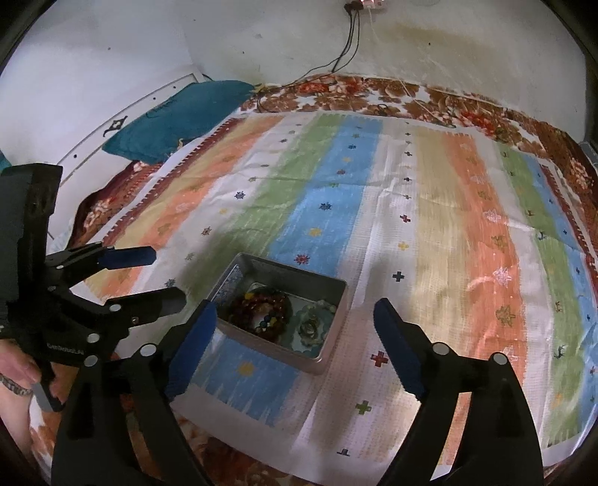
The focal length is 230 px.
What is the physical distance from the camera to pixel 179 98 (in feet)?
2.584

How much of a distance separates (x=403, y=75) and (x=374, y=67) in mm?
125

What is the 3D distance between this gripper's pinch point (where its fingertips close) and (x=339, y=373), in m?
0.145

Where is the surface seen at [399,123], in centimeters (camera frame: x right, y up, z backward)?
(31.3, 37.5, -59.3)

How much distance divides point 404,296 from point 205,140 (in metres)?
0.801

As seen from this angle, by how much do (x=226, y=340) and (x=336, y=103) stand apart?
83.8 centimetres

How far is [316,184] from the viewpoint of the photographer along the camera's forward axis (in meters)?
0.449

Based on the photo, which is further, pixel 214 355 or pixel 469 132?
pixel 469 132

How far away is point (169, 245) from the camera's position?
1.305 ft

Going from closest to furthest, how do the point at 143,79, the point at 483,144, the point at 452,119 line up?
the point at 483,144
the point at 452,119
the point at 143,79

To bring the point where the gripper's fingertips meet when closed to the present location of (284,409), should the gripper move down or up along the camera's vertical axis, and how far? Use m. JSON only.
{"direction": "down", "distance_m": 0.138}

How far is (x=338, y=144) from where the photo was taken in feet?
1.775

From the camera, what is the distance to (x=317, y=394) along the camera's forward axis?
0.207m

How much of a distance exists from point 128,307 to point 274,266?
185 mm

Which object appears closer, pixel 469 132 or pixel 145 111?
pixel 469 132

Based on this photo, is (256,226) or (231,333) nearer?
(231,333)

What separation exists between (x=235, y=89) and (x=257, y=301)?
0.989 m

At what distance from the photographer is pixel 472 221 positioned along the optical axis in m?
0.323

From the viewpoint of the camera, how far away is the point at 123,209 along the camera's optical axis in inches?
20.89

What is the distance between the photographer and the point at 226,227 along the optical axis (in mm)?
401

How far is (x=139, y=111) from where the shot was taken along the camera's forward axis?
2.465ft

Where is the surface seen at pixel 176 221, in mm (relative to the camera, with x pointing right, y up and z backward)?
(-261, 50, -444)

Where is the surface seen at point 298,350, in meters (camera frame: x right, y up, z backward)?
(0.000, -0.126, -0.252)

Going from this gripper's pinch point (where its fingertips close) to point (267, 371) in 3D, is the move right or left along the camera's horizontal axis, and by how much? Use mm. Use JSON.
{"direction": "left", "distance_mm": 37}

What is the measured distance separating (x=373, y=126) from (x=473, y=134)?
13.78 inches

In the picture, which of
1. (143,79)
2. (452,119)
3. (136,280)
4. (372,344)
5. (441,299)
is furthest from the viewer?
(143,79)

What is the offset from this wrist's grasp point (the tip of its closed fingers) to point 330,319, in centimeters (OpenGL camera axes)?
(3.9, -5.5, -13.9)
